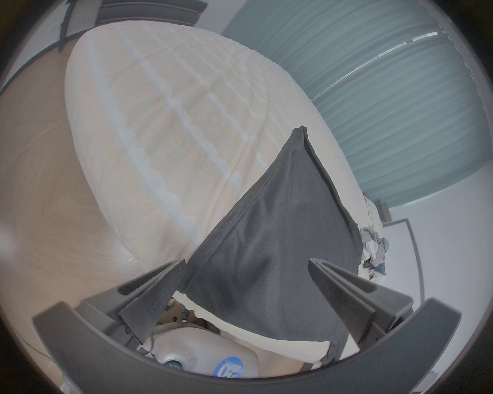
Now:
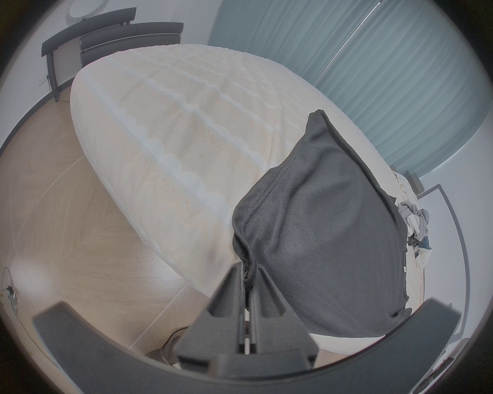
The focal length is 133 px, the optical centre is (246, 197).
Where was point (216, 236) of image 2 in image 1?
[166, 232]
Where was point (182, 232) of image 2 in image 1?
[139, 224]
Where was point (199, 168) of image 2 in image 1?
[164, 168]
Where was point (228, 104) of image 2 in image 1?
[211, 106]
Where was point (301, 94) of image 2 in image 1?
[293, 107]
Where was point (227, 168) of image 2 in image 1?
[190, 172]
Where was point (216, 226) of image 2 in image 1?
[168, 224]
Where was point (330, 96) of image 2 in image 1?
[324, 114]
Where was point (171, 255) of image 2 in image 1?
[128, 241]
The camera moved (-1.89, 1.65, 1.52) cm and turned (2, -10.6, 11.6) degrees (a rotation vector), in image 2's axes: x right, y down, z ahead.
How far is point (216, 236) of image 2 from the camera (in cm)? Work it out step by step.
Match in image 1: (166, 232)
Lens distortion: too large to triangulate
Estimated depth ≈ 10.2 cm
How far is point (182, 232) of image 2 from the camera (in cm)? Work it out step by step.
Match in image 1: (139, 224)
Lens distortion: too large to triangulate
Estimated depth ≈ 9.8 cm
